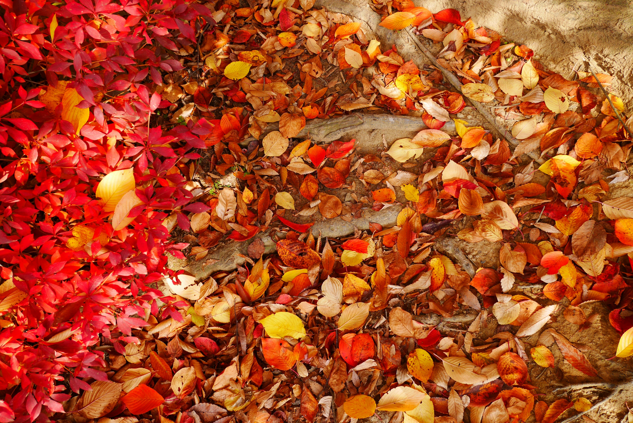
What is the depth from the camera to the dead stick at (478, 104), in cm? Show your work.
Edge pixels: (406, 31), (542, 163)
Physical size across the line of sight: about 36.3 cm
Apparent size = sqrt((542 - 406)^2 + (163 - 31)^2) = 190 px
Focal length: about 810 px
Distance = focal length * physical size / apparent size = 810 * 36.3 / 190 = 154.8 cm
